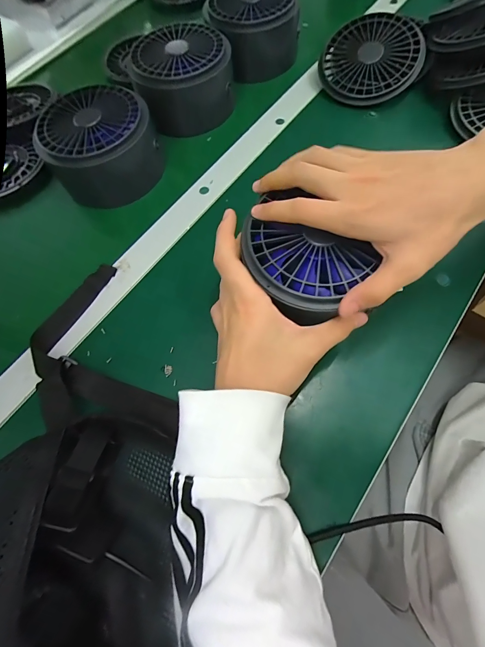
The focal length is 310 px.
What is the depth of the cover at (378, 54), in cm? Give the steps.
Opposite edges: (318, 60), (425, 60)
Physical size ≈ 14.5 cm
Size in the image = 425 − 318 = 107 px
Depth = focal length × physical size / size in the image = 310 × 14.5 / 107 = 42.0 cm
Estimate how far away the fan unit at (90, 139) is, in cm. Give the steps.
Opposite edges: (34, 146), (160, 146)
Physical size ≈ 15.7 cm
Size in the image = 160 − 34 = 126 px
Depth = focal length × physical size / size in the image = 310 × 15.7 / 126 = 38.6 cm
